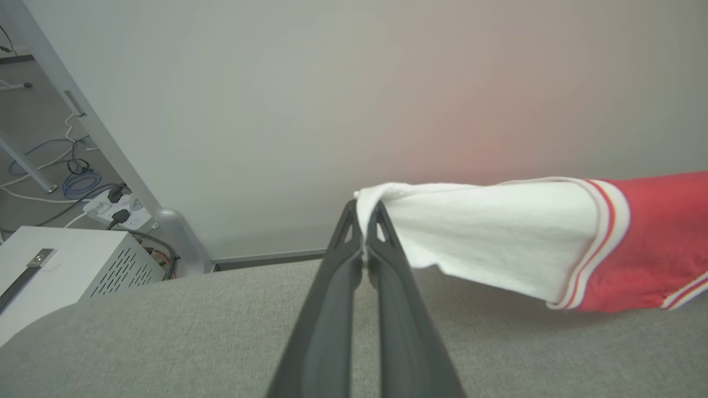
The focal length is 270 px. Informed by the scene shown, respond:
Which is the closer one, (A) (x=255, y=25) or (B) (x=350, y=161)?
(A) (x=255, y=25)

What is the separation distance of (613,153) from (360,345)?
51.0cm

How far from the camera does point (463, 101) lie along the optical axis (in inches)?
13.76

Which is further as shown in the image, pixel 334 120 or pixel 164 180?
pixel 164 180

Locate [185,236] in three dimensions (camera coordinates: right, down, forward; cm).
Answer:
(-29.4, 8.2, 46.8)

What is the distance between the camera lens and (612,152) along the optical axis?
42.7 centimetres

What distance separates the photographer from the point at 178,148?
0.360m

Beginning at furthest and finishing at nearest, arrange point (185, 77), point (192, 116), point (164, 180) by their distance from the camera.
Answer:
point (164, 180) → point (192, 116) → point (185, 77)

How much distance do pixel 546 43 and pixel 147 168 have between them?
0.544 meters

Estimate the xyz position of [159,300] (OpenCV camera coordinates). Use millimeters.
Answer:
(-174, 99, 236)

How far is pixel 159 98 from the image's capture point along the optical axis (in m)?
0.312

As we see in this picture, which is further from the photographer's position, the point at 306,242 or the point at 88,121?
the point at 306,242

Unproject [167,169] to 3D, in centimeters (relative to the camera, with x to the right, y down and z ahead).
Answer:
(-26.7, -2.9, 38.3)

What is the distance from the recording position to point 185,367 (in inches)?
7.28

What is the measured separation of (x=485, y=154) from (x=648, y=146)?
0.950ft

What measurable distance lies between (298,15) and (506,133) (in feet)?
1.038

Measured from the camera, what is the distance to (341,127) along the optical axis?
359 millimetres

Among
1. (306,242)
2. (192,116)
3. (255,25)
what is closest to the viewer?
(255,25)

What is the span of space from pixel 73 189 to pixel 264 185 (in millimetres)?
881

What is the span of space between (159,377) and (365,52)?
341 millimetres

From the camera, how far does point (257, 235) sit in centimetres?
49.0

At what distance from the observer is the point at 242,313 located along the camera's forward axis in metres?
0.223

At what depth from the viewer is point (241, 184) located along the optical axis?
410 mm
